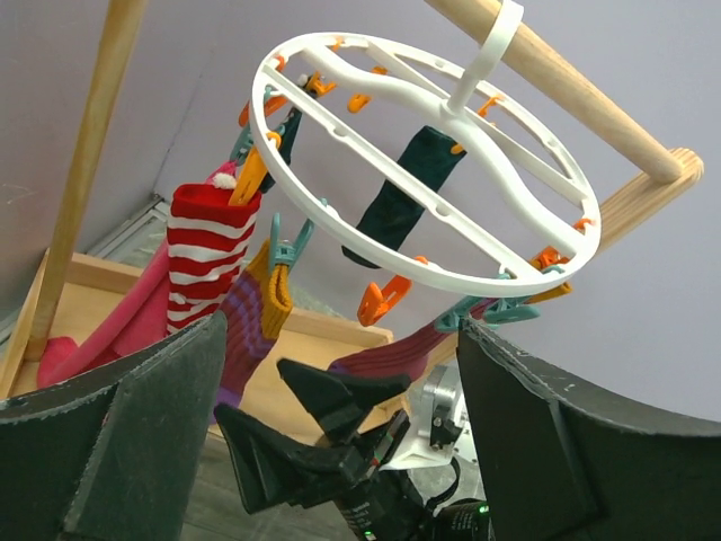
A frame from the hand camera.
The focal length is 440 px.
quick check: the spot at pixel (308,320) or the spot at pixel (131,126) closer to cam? The spot at pixel (131,126).
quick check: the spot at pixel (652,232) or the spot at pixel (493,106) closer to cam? The spot at pixel (493,106).
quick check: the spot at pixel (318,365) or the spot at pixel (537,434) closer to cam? The spot at pixel (537,434).
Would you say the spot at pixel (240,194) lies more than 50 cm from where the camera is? No.
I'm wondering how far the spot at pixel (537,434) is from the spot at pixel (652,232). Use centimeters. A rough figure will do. 73 cm.
